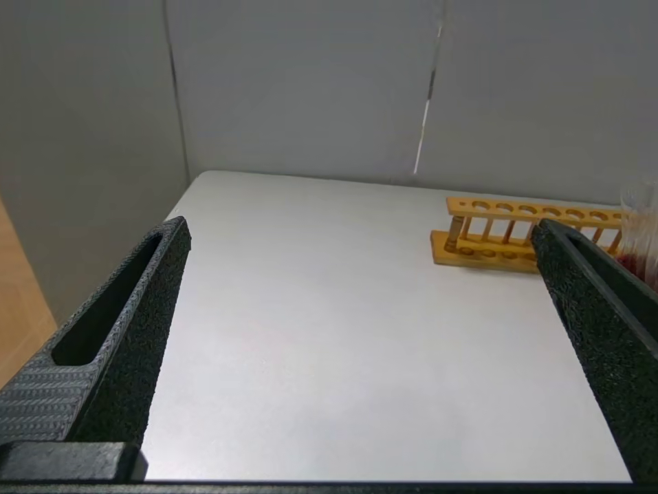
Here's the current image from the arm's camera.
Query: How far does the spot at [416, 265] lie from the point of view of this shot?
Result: 58.1 cm.
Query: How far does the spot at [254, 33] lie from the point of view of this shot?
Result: 65.5 cm.
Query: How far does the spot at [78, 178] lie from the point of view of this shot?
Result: 84.2 cm.
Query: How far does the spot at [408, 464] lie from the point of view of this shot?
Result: 37.3 cm.
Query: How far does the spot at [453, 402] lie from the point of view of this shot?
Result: 42.1 cm.
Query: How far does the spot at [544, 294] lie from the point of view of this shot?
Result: 54.2 cm.
